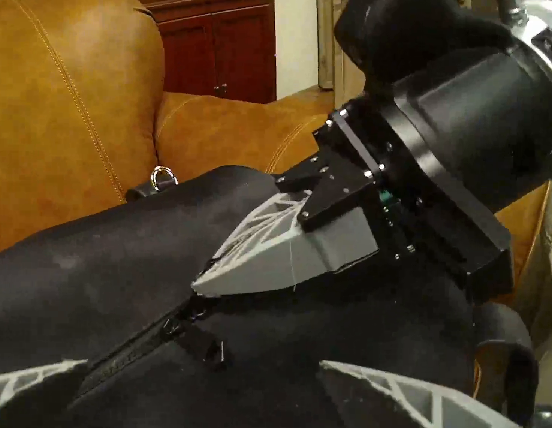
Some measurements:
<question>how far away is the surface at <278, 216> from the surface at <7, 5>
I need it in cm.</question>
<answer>66.5 cm.</answer>
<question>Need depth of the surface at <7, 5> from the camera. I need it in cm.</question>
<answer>52.0 cm.</answer>
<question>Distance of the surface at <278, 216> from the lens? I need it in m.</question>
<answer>0.176 m.</answer>
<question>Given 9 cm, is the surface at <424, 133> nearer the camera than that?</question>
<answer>No.</answer>
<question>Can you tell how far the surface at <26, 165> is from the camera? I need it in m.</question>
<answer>0.487 m.</answer>
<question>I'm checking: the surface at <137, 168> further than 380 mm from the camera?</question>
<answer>Yes.</answer>
